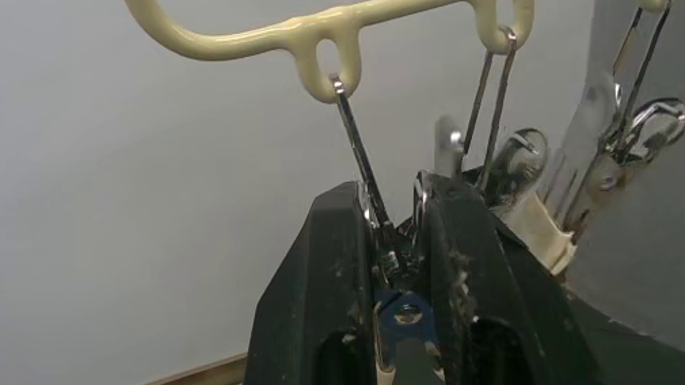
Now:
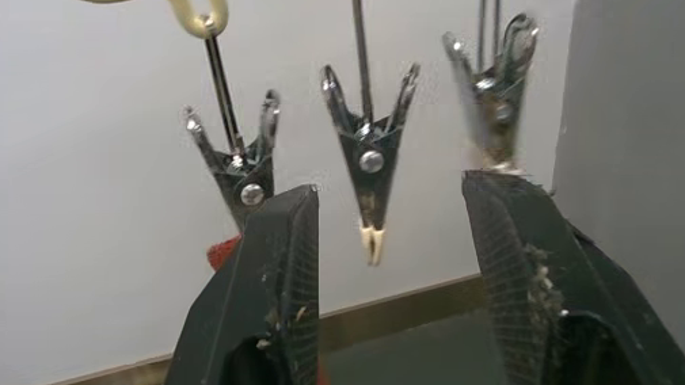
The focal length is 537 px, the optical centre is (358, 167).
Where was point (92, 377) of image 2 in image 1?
out of view
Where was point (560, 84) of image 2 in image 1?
[578, 73]
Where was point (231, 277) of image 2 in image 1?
on the gripper
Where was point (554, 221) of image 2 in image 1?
on the gripper
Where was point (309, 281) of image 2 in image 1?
on the gripper
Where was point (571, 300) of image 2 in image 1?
on the gripper
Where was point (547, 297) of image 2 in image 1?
on the gripper
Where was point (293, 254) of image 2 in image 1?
on the gripper
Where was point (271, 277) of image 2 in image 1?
on the gripper
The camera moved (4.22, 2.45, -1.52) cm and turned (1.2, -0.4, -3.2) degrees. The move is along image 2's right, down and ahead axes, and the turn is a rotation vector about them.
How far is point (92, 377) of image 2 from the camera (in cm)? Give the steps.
Match in image 1: out of view, so can't triangulate
Depth ≈ 94.8 cm
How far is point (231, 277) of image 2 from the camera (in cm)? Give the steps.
Match in image 1: it moves with the camera, so can't triangulate
Depth ≈ 7.4 cm
